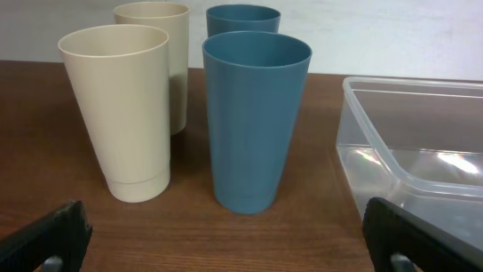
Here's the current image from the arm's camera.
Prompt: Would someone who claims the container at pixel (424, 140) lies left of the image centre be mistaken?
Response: yes

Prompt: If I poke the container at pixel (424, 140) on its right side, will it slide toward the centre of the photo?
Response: yes

